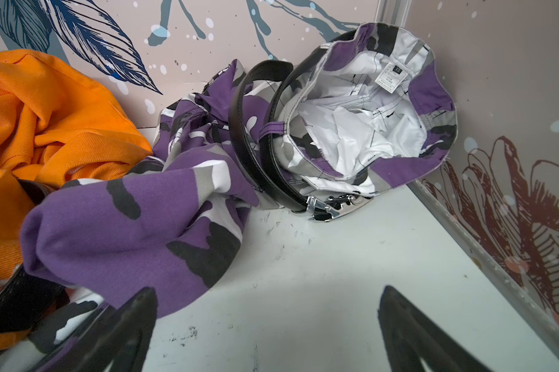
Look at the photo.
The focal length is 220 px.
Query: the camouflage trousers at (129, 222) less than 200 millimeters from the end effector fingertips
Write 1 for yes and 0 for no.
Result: 1
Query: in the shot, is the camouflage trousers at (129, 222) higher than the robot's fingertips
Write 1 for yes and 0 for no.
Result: 1
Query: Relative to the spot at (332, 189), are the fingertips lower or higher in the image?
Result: lower
